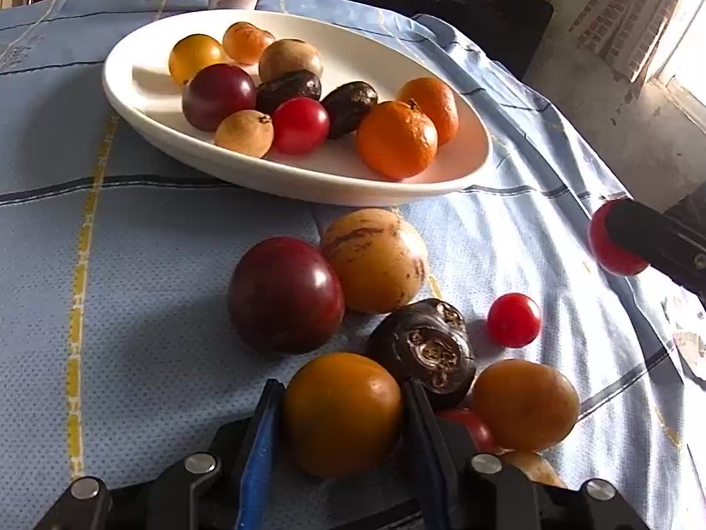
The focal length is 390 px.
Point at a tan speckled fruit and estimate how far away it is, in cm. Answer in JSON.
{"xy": [374, 259], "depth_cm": 14.1}
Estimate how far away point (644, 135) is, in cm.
101.5
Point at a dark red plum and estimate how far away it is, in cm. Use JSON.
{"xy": [285, 294], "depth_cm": 11.7}
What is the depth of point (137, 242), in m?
0.147
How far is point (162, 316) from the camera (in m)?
0.133
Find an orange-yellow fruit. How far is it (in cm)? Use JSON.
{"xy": [341, 423], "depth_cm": 10.1}
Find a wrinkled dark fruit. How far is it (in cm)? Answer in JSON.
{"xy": [422, 347], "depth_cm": 13.6}
